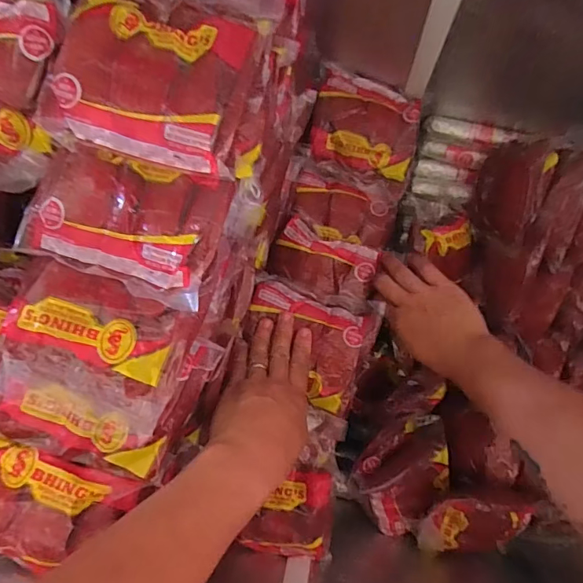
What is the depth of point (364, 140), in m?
0.493
